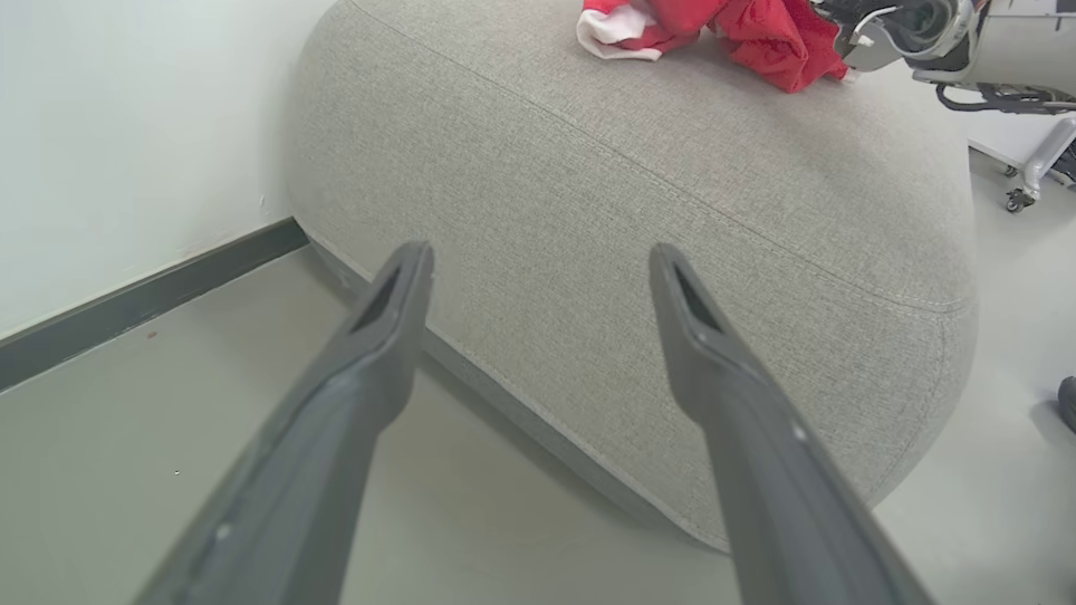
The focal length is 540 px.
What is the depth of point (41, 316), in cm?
46.9
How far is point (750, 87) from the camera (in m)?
0.416
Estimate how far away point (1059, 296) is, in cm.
114.8
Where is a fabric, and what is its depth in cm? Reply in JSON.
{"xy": [515, 151], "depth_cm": 36.4}
